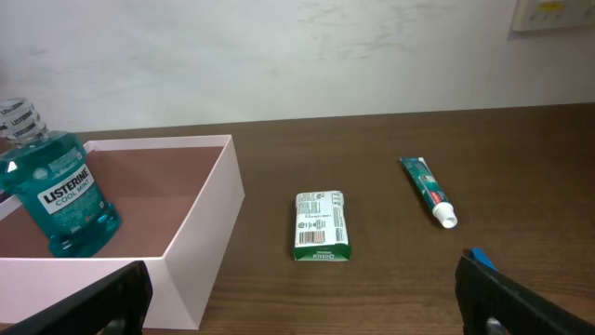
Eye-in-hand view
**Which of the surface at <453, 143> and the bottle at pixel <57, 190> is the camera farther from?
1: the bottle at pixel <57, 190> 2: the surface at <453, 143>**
2: the surface at <453, 143>

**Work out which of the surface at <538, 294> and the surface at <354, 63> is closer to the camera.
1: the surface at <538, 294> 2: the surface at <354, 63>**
1: the surface at <538, 294>

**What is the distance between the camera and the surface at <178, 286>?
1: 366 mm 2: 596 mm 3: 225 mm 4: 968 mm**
3: 225 mm

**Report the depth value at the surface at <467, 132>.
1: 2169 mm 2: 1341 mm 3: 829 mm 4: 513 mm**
4: 513 mm

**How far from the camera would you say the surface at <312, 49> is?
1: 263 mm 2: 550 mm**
2: 550 mm

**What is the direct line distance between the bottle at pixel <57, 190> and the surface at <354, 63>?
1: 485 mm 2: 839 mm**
1: 485 mm

